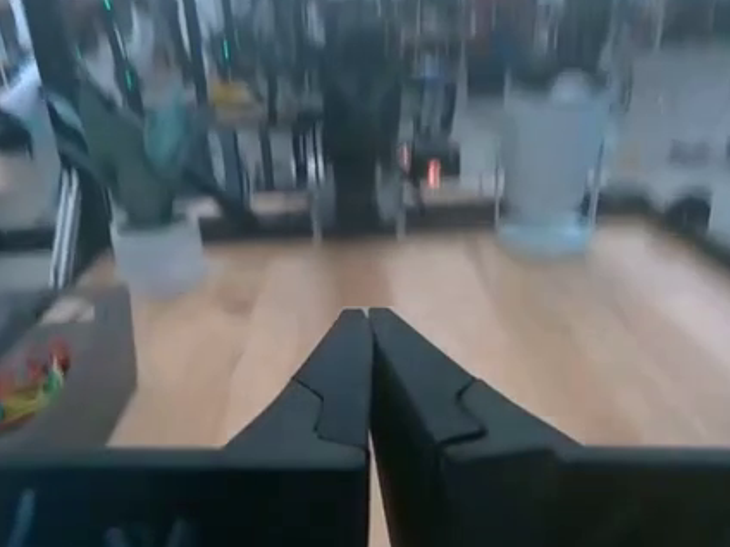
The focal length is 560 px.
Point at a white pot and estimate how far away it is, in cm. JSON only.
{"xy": [159, 251], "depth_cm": 59.5}
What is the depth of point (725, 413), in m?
0.373
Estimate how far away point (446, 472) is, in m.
0.063
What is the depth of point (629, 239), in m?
0.657
